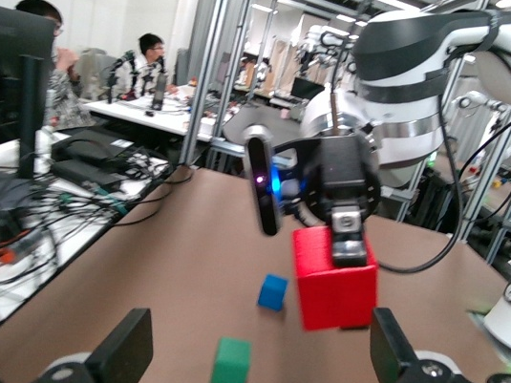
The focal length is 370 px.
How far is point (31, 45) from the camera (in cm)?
80.1
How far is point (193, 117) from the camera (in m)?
1.45
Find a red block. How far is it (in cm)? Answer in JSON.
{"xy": [335, 283], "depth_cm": 32.3}
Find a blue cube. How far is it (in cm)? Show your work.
Position in the image: (274, 292)
Opposite edges: (268, 309), (278, 276)
Span in the image = sqrt((278 - 268)^2 + (309 - 276)^2) = 34 px
True span ≈ 6.9 cm
Depth = focal length * true span / span in the image = 370 * 6.9 / 34 = 75.1 cm
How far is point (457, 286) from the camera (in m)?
1.14
